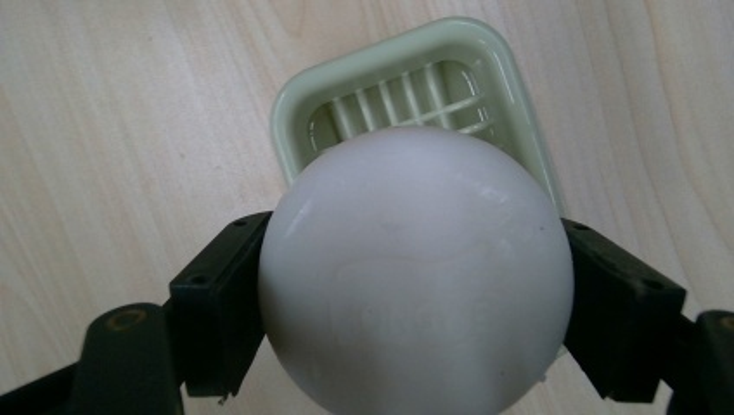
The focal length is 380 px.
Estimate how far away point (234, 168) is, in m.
0.16
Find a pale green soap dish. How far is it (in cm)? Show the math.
Pixel: (435, 78)
Opposite edges: (283, 89), (533, 118)
Size in pixels = √((533 − 283)² + (118 − 89)²) = 252 px
Real size ≈ 8.2 cm
Depth = focal length × real size ÷ size in pixels = 380 × 8.2 ÷ 252 = 12.4 cm
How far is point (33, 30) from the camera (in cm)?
16.2
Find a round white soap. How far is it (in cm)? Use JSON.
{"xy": [416, 270], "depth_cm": 6.6}
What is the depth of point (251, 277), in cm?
7.8
